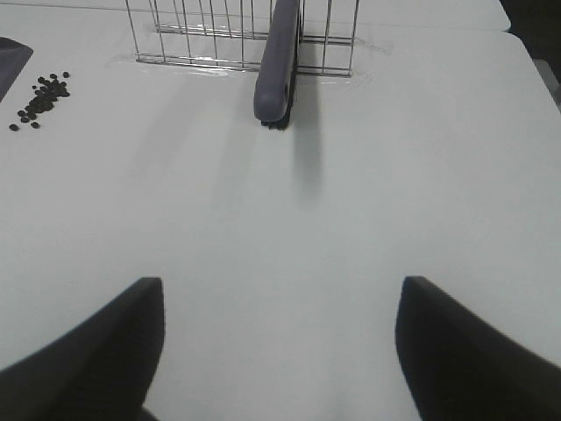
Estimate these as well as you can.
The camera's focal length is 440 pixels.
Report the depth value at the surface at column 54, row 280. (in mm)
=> 388 mm
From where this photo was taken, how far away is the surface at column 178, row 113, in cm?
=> 53.8 cm
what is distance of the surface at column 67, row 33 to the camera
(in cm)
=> 63.9 cm
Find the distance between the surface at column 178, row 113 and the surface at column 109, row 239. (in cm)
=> 19.0 cm
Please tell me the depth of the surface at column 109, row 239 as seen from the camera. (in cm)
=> 41.6 cm
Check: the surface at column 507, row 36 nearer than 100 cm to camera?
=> Yes
